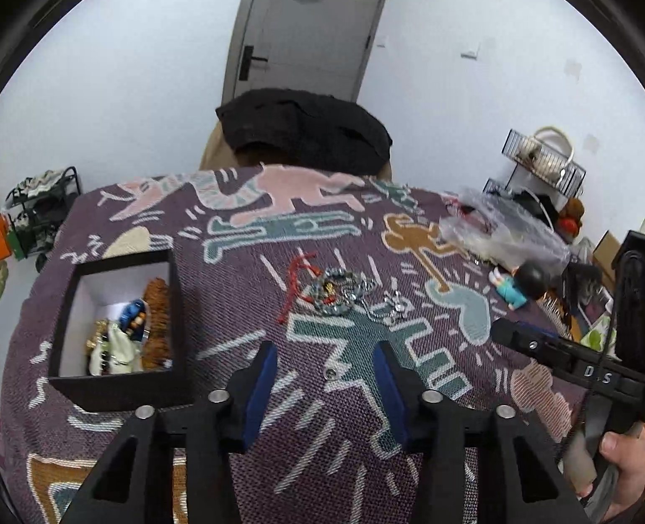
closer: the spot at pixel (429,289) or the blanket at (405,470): the blanket at (405,470)
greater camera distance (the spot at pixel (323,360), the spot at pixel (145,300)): the spot at pixel (323,360)
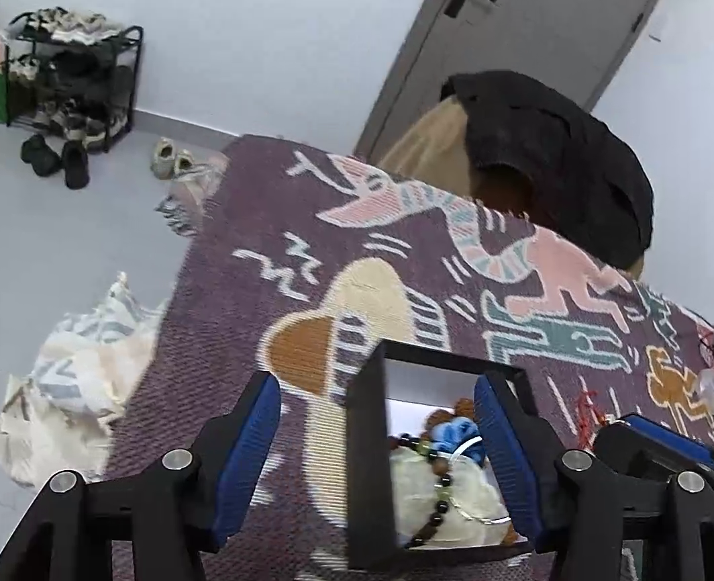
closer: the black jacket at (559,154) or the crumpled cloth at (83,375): the crumpled cloth
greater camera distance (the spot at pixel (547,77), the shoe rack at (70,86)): the spot at pixel (547,77)
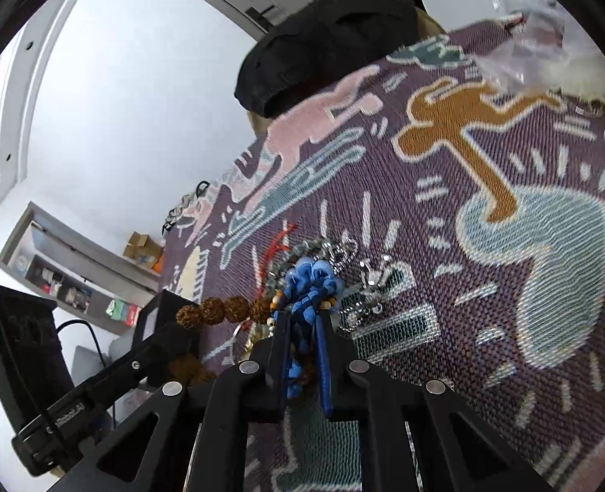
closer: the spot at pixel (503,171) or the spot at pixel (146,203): the spot at pixel (503,171)
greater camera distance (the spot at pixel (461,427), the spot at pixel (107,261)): the spot at pixel (107,261)
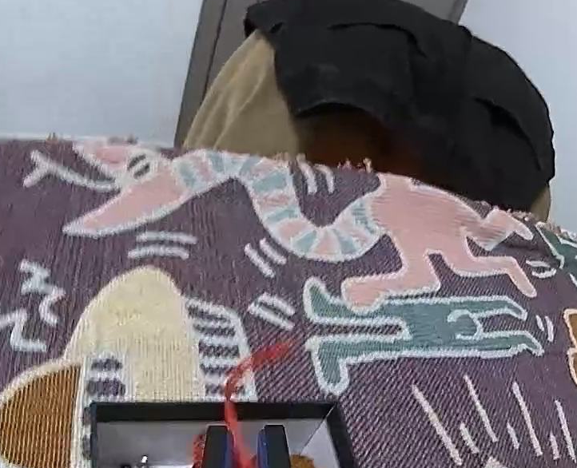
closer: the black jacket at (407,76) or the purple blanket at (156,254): the purple blanket
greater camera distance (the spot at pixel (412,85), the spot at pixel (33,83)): the spot at pixel (33,83)
